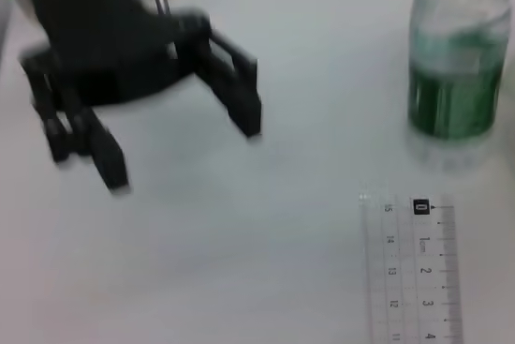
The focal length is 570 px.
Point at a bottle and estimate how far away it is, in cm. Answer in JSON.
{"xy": [456, 49], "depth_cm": 33.4}
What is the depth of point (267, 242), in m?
0.38
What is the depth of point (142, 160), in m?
0.45
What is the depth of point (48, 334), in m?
0.34
